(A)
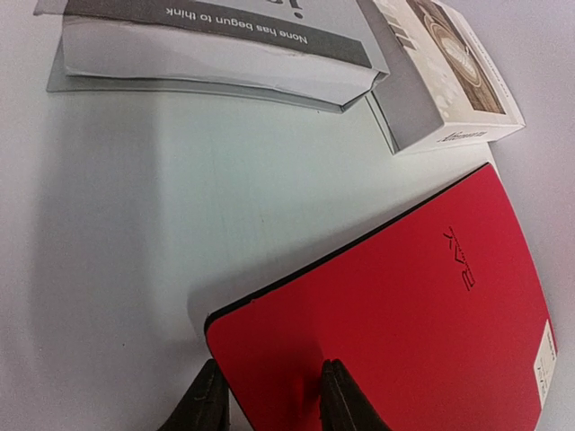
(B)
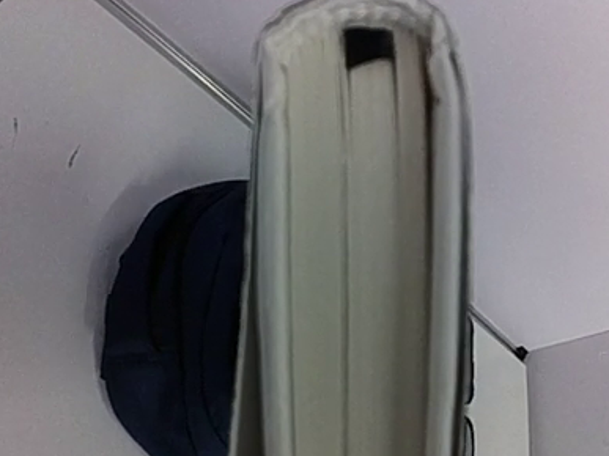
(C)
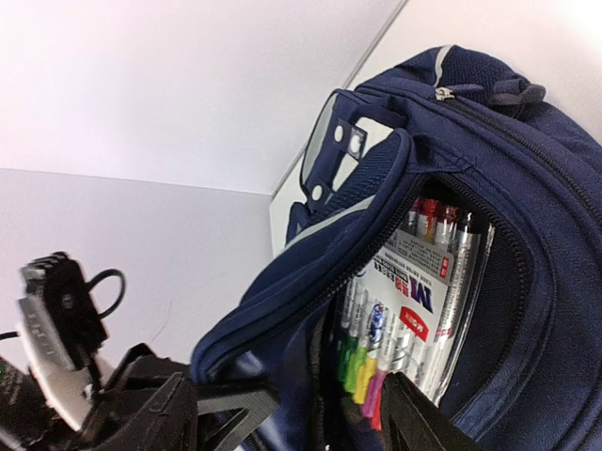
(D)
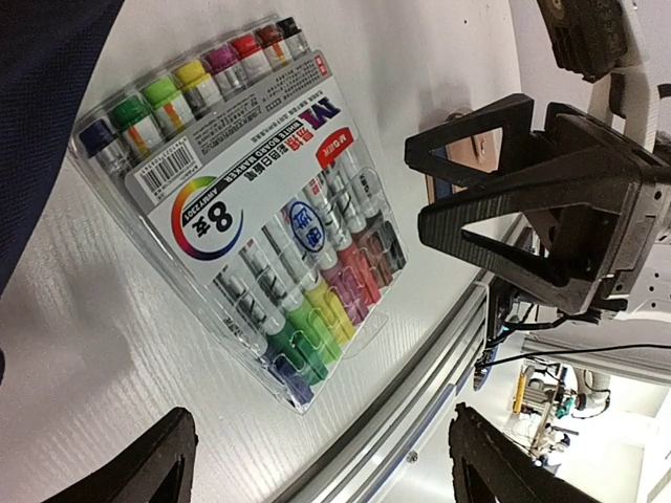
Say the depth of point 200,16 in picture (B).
59.6 cm.
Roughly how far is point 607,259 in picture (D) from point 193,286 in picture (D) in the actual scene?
14.3 cm.
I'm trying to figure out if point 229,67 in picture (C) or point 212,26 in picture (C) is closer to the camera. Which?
Point 212,26 in picture (C).
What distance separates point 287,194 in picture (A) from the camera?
13.7 cm.
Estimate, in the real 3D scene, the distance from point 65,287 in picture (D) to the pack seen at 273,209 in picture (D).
7.4 cm.
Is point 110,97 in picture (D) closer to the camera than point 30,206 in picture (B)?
Yep.
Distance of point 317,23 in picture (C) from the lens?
46.4 cm.
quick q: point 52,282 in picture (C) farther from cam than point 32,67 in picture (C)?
Nope.
